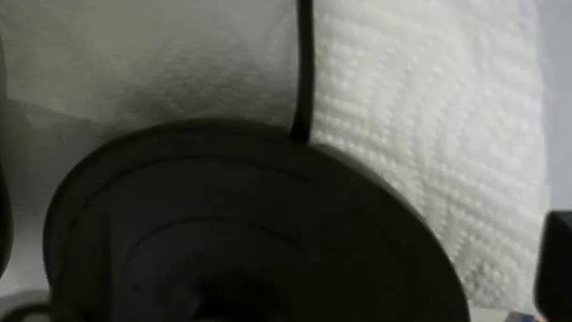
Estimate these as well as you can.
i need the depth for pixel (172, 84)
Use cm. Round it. 24 centimeters
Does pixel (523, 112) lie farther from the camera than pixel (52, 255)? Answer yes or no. no
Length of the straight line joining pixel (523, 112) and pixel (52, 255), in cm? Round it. 16 centimeters
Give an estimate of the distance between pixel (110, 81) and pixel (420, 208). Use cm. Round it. 10 centimeters
